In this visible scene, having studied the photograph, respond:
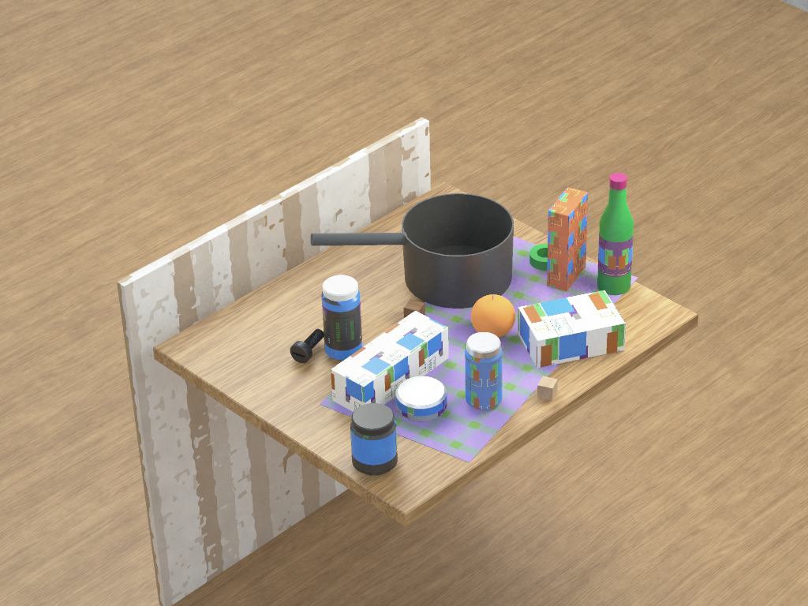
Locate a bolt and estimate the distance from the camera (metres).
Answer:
[306,346], 3.597 metres

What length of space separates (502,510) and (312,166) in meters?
1.382

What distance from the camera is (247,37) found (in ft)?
19.363

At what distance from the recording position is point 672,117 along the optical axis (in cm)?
549.6

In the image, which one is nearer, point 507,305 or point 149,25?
point 507,305

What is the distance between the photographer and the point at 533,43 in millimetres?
5831

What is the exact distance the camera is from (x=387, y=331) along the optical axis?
3570 mm

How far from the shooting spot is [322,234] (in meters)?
3.676

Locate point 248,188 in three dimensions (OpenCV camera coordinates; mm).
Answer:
(-391, -288, 5278)

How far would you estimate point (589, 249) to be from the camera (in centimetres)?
502.3

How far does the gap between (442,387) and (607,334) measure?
1.016 ft

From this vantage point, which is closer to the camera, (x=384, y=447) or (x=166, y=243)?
(x=384, y=447)

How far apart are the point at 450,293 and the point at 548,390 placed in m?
0.307

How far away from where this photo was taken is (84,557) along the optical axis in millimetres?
4204

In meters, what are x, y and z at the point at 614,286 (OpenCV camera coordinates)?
(0.374, -0.029, 3.739)

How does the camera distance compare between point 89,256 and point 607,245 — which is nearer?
point 607,245

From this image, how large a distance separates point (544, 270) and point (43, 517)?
3.976 ft

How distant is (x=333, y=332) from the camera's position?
3.579 meters
